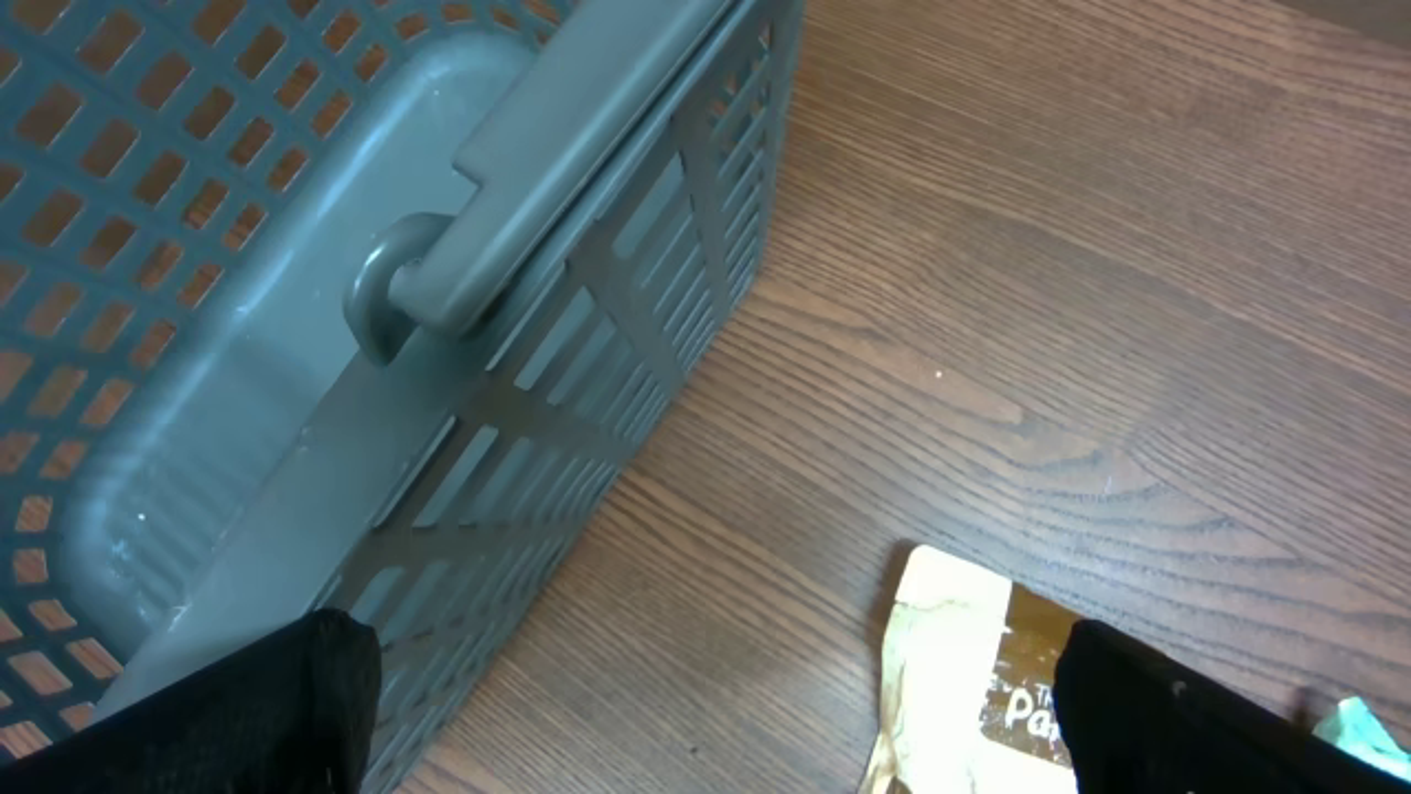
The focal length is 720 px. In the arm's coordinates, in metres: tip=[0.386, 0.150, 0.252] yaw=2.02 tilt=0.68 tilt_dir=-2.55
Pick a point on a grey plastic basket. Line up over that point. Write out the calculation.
Grey plastic basket: pixel (287, 219)
Going straight down, the gripper lands at: (764, 583)
Gap right in the picture ≈ -0.250 m
Gap up in the picture ≈ 0.185 m
Picture right, in the arm's axes = (cos(yaw), sin(yaw)) = (cos(2.02), sin(2.02)) = (-0.434, 0.901)
Picture up, in the arm's axes = (-sin(yaw), cos(yaw)) = (-0.901, -0.434)
Move = gap right × picture right + gap up × picture up = -0.250 × (-0.434, 0.901) + 0.185 × (-0.901, -0.434) = (-0.058, -0.306) m
Target = tip + move = (0.386, 0.150) + (-0.058, -0.306) = (0.328, -0.156) m
Distance to move = √((-0.058)² + (-0.306)²) = 0.311 m
Lined up to begin with (within 0.02 m)? 0.311 ≥ 0.02, so no
